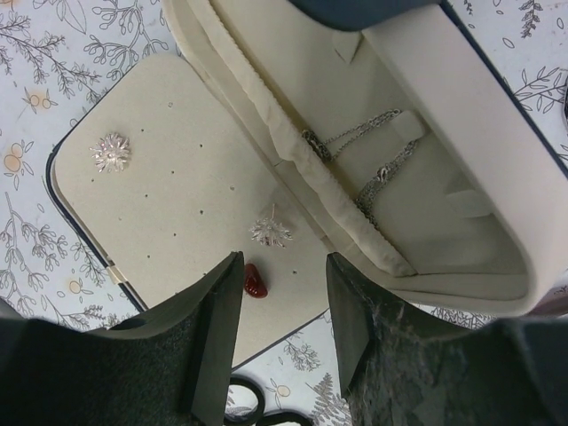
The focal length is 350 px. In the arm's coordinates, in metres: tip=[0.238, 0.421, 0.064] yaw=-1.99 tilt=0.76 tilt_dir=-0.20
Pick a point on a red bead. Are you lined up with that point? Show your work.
Red bead: at (255, 287)
Where the gripper would land if it went straight down: (294, 249)
Error right in the image: about -0.019 m
Error up in the image: about -0.019 m
Image right, in the arm's axes = (cos(yaw), sin(yaw)) = (cos(-1.99), sin(-1.99)) = (-0.407, -0.913)
Image up, in the arm's axes = (-sin(yaw), cos(yaw)) = (0.913, -0.407)
Move = error right * image right + error up * image up = -0.019 * (-0.407, -0.913) + (-0.019) * (0.913, -0.407) = (-0.010, 0.025) m
New position = tip + move = (0.238, 0.421) + (-0.010, 0.025) = (0.228, 0.446) m
Length of the move = sqrt((-0.010)^2 + 0.025^2) = 0.027 m
Lined up (within 0.02 m)? 0.027 >= 0.02, so no
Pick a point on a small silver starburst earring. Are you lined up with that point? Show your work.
Small silver starburst earring: at (111, 155)
Where the gripper would land if it went straight down: (294, 249)
Error right in the image: about -0.093 m
Error up in the image: about 0.046 m
Image right, in the arm's axes = (cos(yaw), sin(yaw)) = (cos(-1.99), sin(-1.99)) = (-0.407, -0.913)
Image up, in the arm's axes = (-sin(yaw), cos(yaw)) = (0.913, -0.407)
Move = error right * image right + error up * image up = -0.093 * (-0.407, -0.913) + 0.046 * (0.913, -0.407) = (0.080, 0.066) m
New position = tip + move = (0.238, 0.421) + (0.080, 0.066) = (0.318, 0.487) m
Length of the move = sqrt(0.080^2 + 0.066^2) = 0.104 m
Lined up (within 0.02 m)? 0.104 >= 0.02, so no
